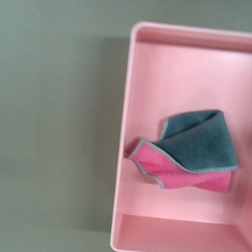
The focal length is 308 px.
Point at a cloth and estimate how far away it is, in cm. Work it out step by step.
Position in the image: (192, 151)
Edges: (132, 151), (235, 151)
Apparent size = 235 - 132 = 103 px
Physical size ≈ 16.7 cm
Distance = focal length · physical size / apparent size = 308 · 16.7 / 103 = 49.9 cm
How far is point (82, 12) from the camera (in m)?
0.46
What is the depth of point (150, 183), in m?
0.54
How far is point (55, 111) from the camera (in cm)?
50.5
